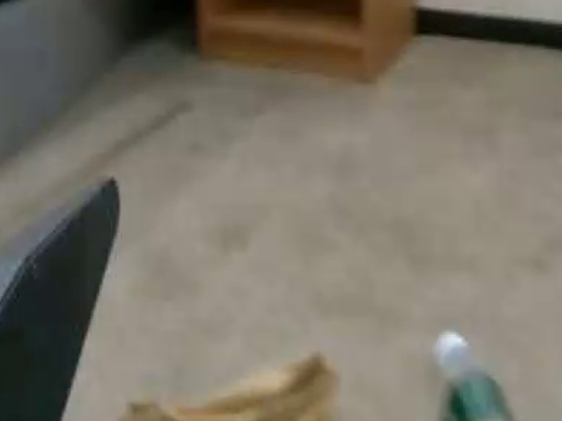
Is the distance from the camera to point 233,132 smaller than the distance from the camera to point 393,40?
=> Yes
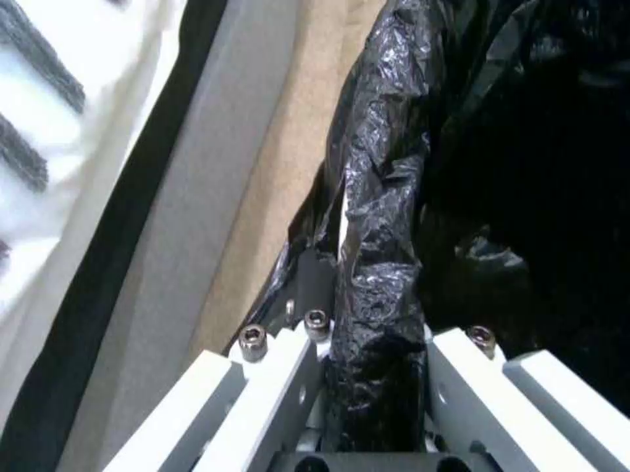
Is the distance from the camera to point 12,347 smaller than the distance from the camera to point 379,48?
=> No
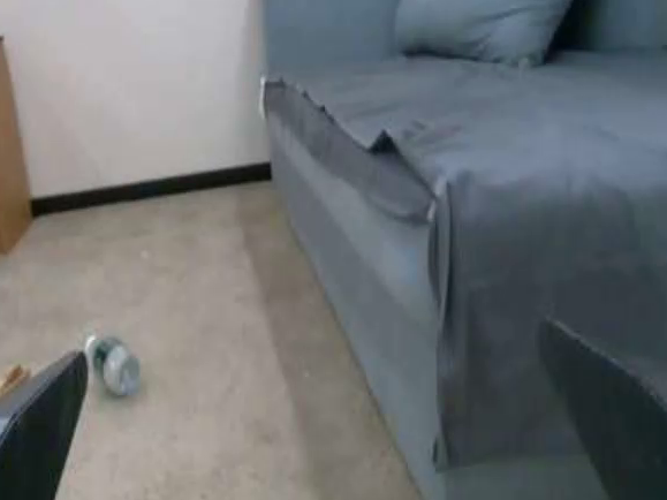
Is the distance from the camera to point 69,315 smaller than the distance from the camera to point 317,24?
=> Yes
